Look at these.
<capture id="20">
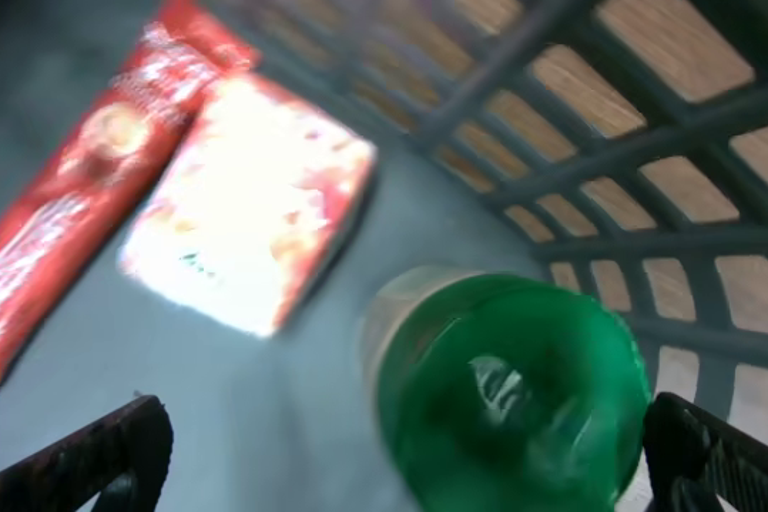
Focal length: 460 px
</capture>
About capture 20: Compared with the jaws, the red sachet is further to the left in the image.
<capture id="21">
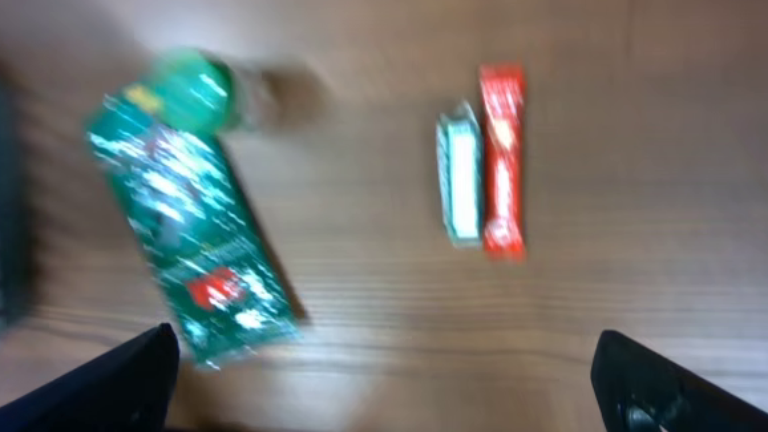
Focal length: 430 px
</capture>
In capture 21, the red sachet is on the right.
